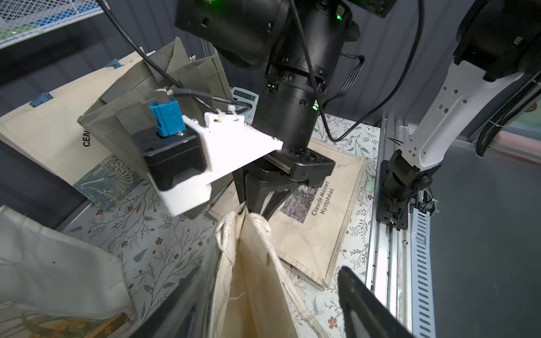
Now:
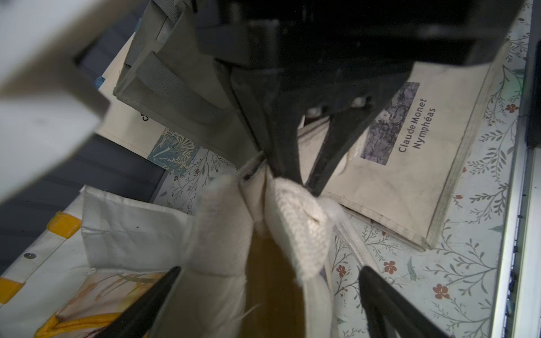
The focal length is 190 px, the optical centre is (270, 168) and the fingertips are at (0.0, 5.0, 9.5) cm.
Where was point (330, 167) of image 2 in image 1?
[271, 213]
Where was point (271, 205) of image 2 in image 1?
[247, 231]
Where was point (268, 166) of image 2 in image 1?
[247, 208]
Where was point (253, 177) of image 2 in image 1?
[242, 213]
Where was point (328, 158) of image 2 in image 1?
[271, 208]
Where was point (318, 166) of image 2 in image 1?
[266, 211]
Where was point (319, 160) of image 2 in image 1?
[267, 208]
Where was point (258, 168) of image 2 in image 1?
[243, 209]
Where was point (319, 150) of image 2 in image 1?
[267, 203]
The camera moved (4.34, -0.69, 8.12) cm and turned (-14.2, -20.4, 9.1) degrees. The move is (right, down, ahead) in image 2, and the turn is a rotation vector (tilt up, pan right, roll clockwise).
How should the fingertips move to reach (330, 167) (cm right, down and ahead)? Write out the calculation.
In image 1: (271, 213)
Lens distortion: small, but non-square pixels can throw off triangulation
Depth by eye ≈ 9.6 cm
Right of the camera = (x − centre x) × depth ÷ focal length = (330 − 270) × 9.6 ÷ 190 = 3.0 cm
Down from the camera = (y − centre y) × depth ÷ focal length = (167 − 168) × 9.6 ÷ 190 = -0.1 cm
From the fingertips = (right, down, depth) − fingertips = (3.0, -0.1, 9.6) − (0.0, 5.0, 9.5) = (3.0, -5.1, 0.1) cm
Between the fingers? no
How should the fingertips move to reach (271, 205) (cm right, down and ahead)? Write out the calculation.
In image 1: (247, 231)
Lens distortion: small
Corrected for the turn = (247, 231) rotated by (14.2, 20.4, -9.1) degrees = (322, 180)
Parallax in x = 322 − 271 = 51 px
Pixels from centre = 322 − 270 = 52 px
Depth = (focal length × move right − pixels from centre × move ahead) ÷ parallax = (190 × 4.34 − 52 × 8.12) ÷ 51 = (824.6 − 422.24) ÷ 51 = 402.36 ÷ 51 = 7.9 cm
Right of the camera = (x − centre x) × depth ÷ focal length = (271 − 270) × 7.9 ÷ 190 = 0.0 cm
Down from the camera = (y − centre y) × depth ÷ focal length = (205 − 168) × 7.9 ÷ 190 = 1.5 cm
From the fingertips = (right, down, depth) − fingertips = (0.0, 1.5, 7.9) − (0.0, 5.0, 9.5) = (0.0, -3.5, -1.6) cm
Between the fingers? no
